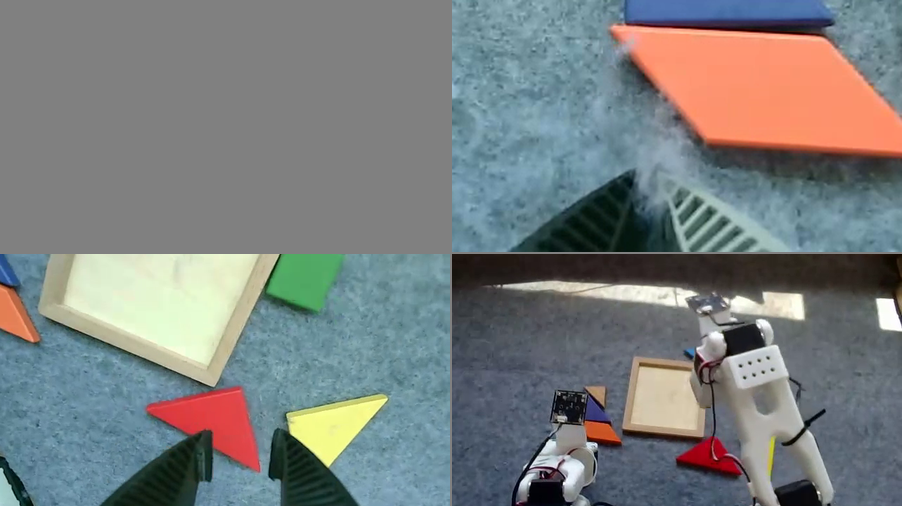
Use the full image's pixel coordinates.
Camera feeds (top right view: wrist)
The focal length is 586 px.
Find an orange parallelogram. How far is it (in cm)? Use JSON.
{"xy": [771, 94], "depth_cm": 12.5}
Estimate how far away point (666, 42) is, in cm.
12.8
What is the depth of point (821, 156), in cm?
13.2
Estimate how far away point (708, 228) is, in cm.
10.7
